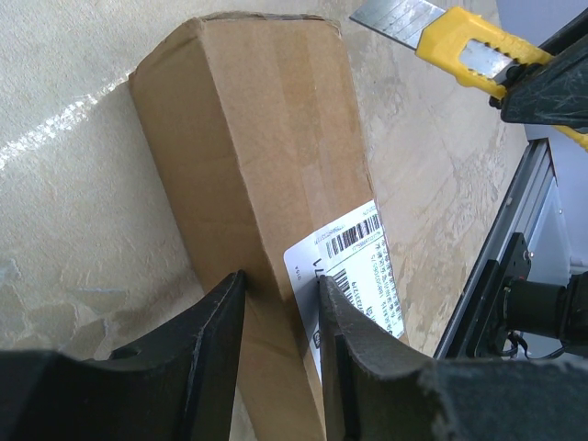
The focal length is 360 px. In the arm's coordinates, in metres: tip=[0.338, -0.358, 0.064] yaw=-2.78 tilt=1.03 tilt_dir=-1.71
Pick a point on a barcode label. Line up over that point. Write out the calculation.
Barcode label: pixel (368, 225)
Where the gripper would land: (280, 282)
Offset right in the image ~ 0.042 m
Offset up in the image ~ 0.024 m
Image right, in the arm's axes = (cos(yaw), sin(yaw)) = (cos(-2.78), sin(-2.78)) = (-0.935, -0.354)
Image up, in the arm's axes = (-sin(yaw), cos(yaw)) = (0.354, -0.935)
Move = offset right * image right + offset up * image up = 0.042 * (-0.935, -0.354) + 0.024 * (0.354, -0.935) = (-0.031, -0.037) m
New position = tip + move = (0.338, -0.358) + (-0.031, -0.037) = (0.307, -0.395) m
Length of the move = sqrt((-0.031)**2 + (-0.037)**2) = 0.048 m
Lined up to begin with (within 0.02 m)? 0.048 >= 0.02, so no
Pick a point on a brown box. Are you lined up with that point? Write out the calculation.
Brown box: pixel (245, 101)
Where the gripper would land: (280, 282)
Offset right in the image ~ -0.027 m
Offset up in the image ~ 0.065 m
Image right, in the arm's axes = (cos(yaw), sin(yaw)) = (cos(-2.78), sin(-2.78)) = (-0.935, -0.354)
Image up, in the arm's axes = (-sin(yaw), cos(yaw)) = (0.354, -0.935)
Move = offset right * image right + offset up * image up = -0.027 * (-0.935, -0.354) + 0.065 * (0.354, -0.935) = (0.048, -0.051) m
New position = tip + move = (0.338, -0.358) + (0.048, -0.051) = (0.386, -0.409) m
Length of the move = sqrt(0.048**2 + (-0.051)**2) = 0.070 m
Lined up (within 0.02 m)? 0.070 >= 0.02, so no
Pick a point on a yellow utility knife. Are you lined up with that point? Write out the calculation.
Yellow utility knife: pixel (457, 41)
Where the gripper would land: (280, 282)
Offset right in the image ~ 0.054 m
Offset up in the image ~ 0.099 m
Image right, in the arm's axes = (cos(yaw), sin(yaw)) = (cos(-2.78), sin(-2.78)) = (-0.935, -0.354)
Image up, in the arm's axes = (-sin(yaw), cos(yaw)) = (0.354, -0.935)
Move = offset right * image right + offset up * image up = 0.054 * (-0.935, -0.354) + 0.099 * (0.354, -0.935) = (-0.015, -0.112) m
New position = tip + move = (0.338, -0.358) + (-0.015, -0.112) = (0.323, -0.470) m
Length of the move = sqrt((-0.015)**2 + (-0.112)**2) = 0.113 m
Lined up (within 0.02 m)? 0.113 >= 0.02, so no
